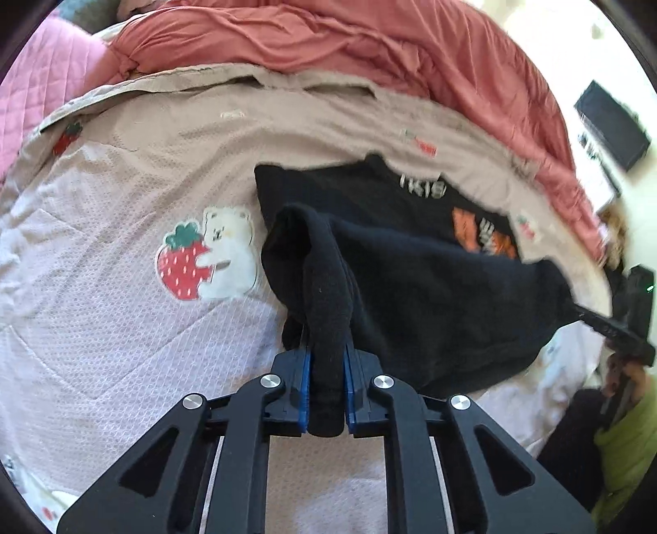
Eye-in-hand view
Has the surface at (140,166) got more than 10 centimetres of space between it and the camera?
Yes
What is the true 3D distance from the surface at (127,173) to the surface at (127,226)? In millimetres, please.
About 72 millimetres
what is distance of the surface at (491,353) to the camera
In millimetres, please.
About 188 millimetres
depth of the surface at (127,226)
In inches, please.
About 6.8 inches
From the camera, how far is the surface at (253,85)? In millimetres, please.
About 328 millimetres
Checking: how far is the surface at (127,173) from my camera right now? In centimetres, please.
About 18.9 centimetres
